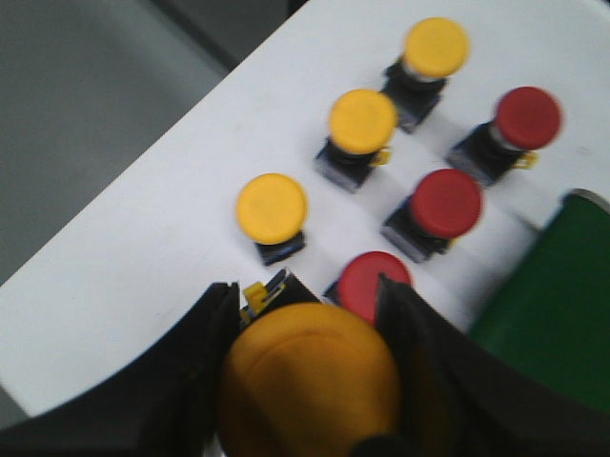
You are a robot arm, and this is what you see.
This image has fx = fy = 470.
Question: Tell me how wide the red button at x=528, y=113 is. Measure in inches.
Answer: approx. 1.4 inches

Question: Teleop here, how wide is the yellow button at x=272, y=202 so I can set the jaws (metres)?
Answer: approx. 0.036 metres

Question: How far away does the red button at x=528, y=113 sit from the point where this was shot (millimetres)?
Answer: approx. 261 millimetres

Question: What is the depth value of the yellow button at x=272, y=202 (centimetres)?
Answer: approx. 24.3 centimetres

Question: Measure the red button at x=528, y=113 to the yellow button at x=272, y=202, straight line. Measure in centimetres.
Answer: approx. 15.1 centimetres

